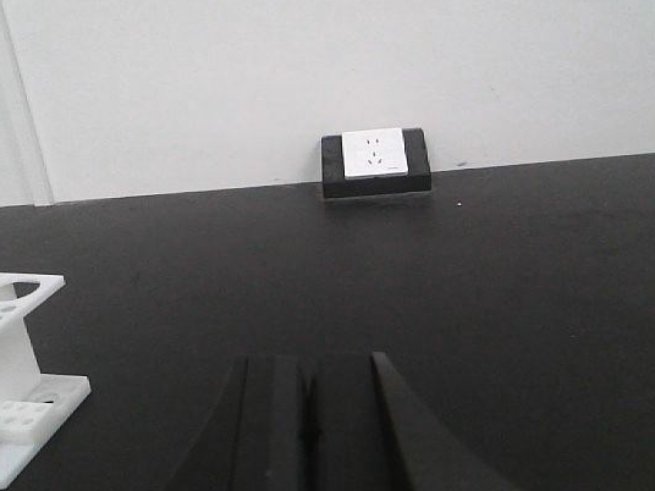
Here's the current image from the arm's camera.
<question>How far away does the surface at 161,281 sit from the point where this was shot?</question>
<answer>Roughly 61.0 centimeters from the viewpoint.</answer>
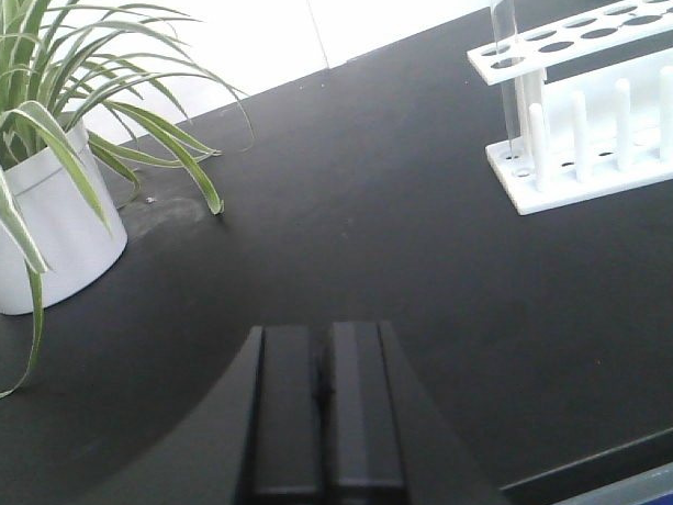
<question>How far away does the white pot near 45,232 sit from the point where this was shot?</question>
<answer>Roughly 45.2 centimeters from the viewpoint.</answer>
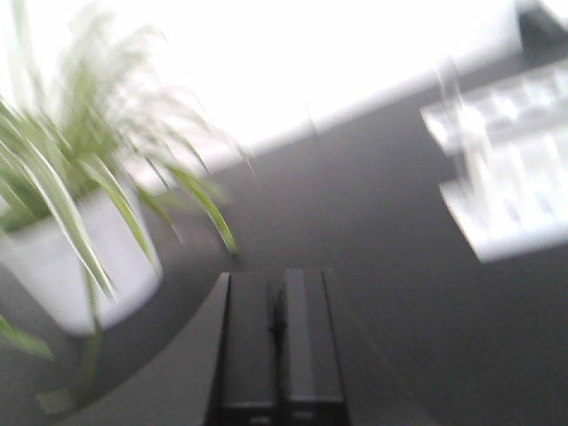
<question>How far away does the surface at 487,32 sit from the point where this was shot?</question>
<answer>Roughly 86.6 centimeters from the viewpoint.</answer>
